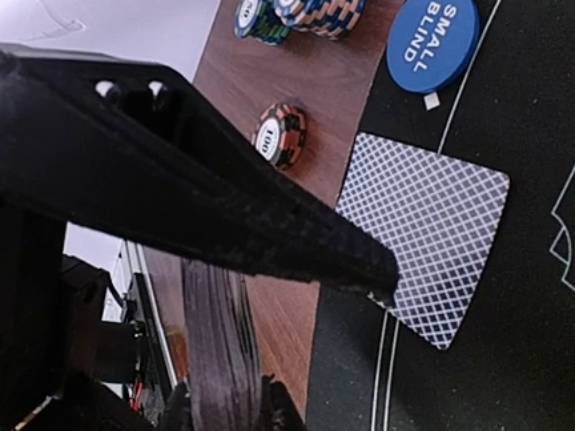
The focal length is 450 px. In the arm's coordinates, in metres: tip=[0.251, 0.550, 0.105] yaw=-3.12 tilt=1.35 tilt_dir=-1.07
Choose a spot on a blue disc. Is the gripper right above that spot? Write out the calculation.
Blue disc: pixel (435, 29)
Going straight down, the gripper lands at: (459, 387)
Error right in the picture ~ 0.042 m (as if seen from straight overhead; perspective puts the point's pixel left of the landing spot)
Error up in the picture ~ 0.125 m
Picture right, in the arm's axes = (cos(yaw), sin(yaw)) = (cos(-3.12), sin(-3.12)) = (-1.000, -0.022)
Picture up, in the arm's axes = (-sin(yaw), cos(yaw)) = (0.022, -1.000)
Move = error right * picture right + error up * picture up = 0.042 * (-1.000, -0.022) + 0.125 * (0.022, -1.000) = (-0.039, -0.126) m
Target = tip + move = (0.251, 0.550) + (-0.039, -0.126) = (0.212, 0.424) m
Distance to move = sqrt((-0.039)**2 + (-0.126)**2) = 0.132 m
Lined up (within 0.02 m)? 0.132 >= 0.02, so no
